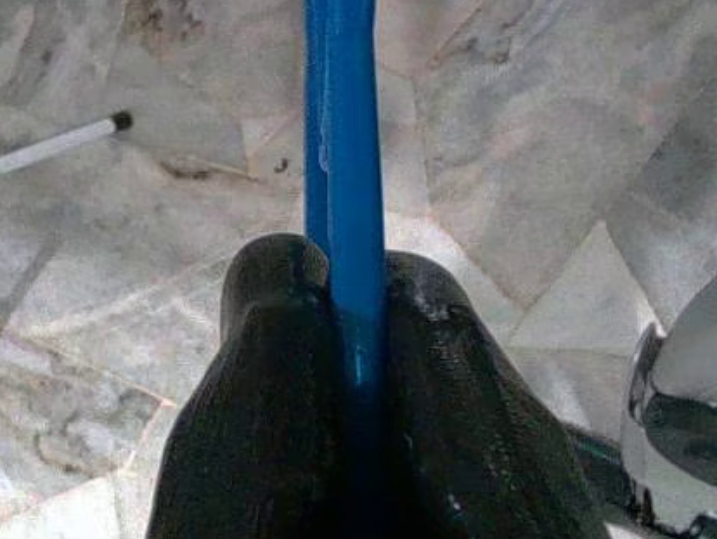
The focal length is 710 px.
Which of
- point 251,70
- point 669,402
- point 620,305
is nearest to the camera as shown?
point 669,402

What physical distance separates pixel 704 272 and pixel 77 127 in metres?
0.83

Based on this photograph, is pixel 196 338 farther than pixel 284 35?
No

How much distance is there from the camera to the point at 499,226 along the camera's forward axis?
33.16 inches

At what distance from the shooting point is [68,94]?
1.01 meters

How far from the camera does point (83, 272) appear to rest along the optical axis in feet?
2.92

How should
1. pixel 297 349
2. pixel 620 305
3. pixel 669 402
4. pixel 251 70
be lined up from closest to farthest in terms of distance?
pixel 297 349
pixel 669 402
pixel 620 305
pixel 251 70

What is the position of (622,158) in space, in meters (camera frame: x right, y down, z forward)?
(0.312, -0.133, 0.860)

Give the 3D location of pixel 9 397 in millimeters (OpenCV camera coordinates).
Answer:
(-432, 159, 838)

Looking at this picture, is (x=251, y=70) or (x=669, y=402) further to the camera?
(x=251, y=70)

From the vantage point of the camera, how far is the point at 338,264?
0.08 m

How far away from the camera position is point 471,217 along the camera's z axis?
0.85 metres

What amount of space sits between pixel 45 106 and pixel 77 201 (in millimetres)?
189

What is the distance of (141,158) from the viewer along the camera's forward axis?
94.6 centimetres

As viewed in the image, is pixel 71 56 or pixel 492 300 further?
pixel 71 56

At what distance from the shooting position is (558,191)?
2.793 feet

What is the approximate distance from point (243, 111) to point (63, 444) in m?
0.49

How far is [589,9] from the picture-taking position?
0.95 metres

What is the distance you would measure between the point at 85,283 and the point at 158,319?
12.0 centimetres

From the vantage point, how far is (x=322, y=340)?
72 millimetres

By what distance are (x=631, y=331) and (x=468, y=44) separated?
1.426 feet

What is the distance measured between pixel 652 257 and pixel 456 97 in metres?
0.31

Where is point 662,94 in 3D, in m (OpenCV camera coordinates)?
(0.372, -0.216, 0.888)
